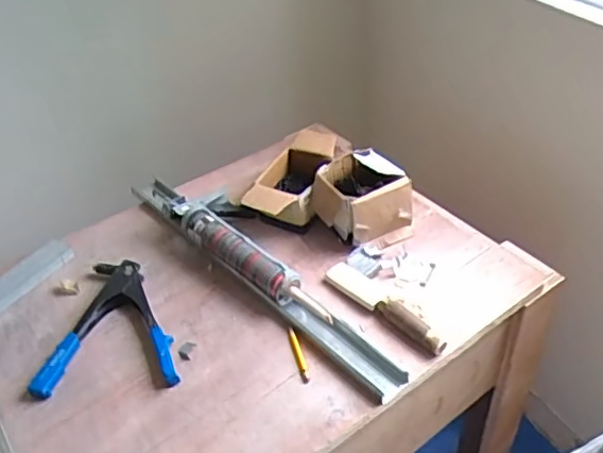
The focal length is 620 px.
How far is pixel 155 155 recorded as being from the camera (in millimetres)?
1267

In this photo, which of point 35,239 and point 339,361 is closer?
point 339,361

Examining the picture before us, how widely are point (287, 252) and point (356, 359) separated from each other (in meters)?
0.244

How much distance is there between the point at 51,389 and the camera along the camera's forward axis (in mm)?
847

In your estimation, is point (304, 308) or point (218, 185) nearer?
point (304, 308)

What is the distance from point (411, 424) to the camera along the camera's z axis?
0.915m

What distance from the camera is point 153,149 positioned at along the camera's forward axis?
1244 millimetres

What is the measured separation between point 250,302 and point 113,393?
0.238 metres

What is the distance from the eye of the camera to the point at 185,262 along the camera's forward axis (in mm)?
1022

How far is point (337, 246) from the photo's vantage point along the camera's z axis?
1.024 metres

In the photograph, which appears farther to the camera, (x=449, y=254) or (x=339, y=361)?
(x=449, y=254)

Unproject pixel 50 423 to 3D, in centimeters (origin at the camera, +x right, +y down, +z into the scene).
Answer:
(-32.3, 25.4, 80.7)

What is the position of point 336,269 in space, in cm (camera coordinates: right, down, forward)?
(5.4, 6.7, 96.4)

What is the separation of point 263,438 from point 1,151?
782 mm

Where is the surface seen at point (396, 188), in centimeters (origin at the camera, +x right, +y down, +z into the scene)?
(15.4, -6.1, 99.0)

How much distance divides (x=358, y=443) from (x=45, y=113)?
0.767m

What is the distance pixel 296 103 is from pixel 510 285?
62.7 cm

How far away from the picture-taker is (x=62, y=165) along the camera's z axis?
1248mm

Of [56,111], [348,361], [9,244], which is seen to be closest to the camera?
[348,361]

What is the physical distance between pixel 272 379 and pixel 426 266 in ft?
1.030

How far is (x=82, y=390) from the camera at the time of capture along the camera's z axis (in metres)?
0.846

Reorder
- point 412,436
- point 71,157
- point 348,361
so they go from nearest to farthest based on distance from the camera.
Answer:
point 348,361 → point 412,436 → point 71,157

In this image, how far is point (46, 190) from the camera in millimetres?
1319
